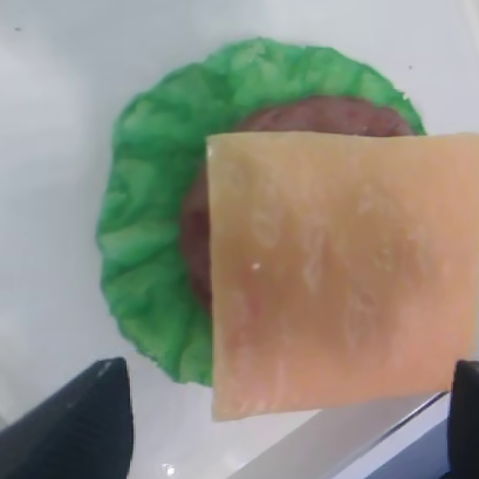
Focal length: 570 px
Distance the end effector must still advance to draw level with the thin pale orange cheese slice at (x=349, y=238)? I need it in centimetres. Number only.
4.1
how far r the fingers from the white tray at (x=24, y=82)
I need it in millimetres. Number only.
122
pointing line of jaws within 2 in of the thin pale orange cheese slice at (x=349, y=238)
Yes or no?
yes
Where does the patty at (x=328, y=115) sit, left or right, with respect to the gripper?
right
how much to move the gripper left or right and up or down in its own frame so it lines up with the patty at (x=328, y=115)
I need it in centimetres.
right: 1.1; up: 4.7
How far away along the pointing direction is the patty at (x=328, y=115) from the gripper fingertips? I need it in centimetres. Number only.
6.2
